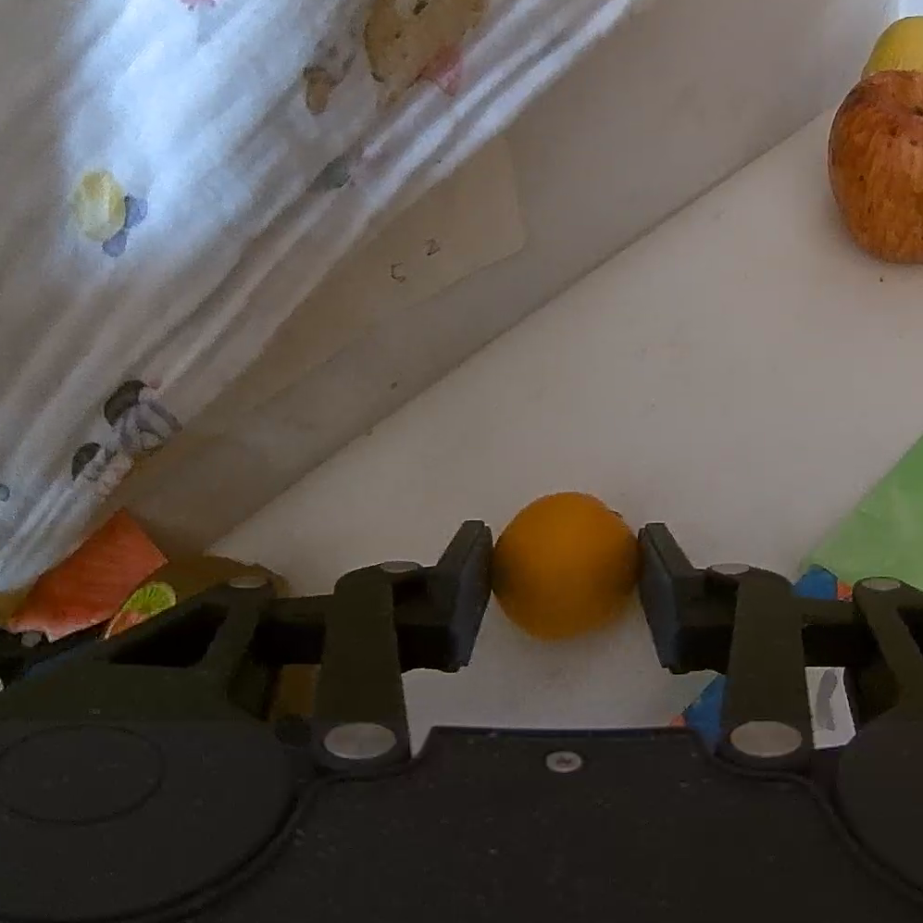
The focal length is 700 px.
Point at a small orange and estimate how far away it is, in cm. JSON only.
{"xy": [565, 565], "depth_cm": 12.8}
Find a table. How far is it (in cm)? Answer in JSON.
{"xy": [650, 385], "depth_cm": 20.2}
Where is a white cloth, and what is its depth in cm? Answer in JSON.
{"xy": [187, 107], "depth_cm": 10.3}
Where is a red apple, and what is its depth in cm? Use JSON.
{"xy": [912, 167], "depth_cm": 18.3}
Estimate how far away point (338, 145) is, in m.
0.124
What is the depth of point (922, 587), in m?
0.144
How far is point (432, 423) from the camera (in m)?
0.204
